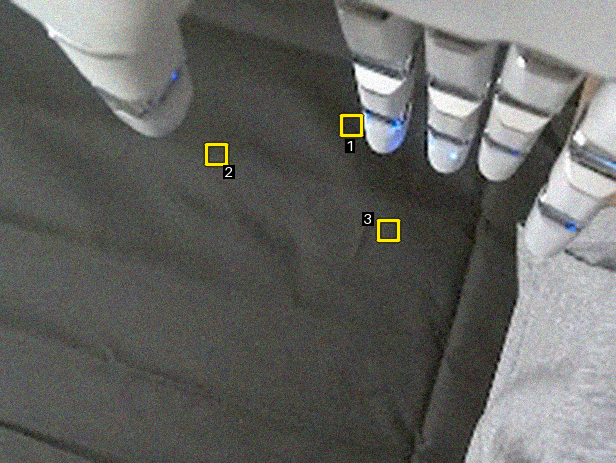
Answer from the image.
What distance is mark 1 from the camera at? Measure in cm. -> 49.0 cm
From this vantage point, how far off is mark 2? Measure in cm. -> 51.7 cm
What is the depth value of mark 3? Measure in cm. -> 49.6 cm
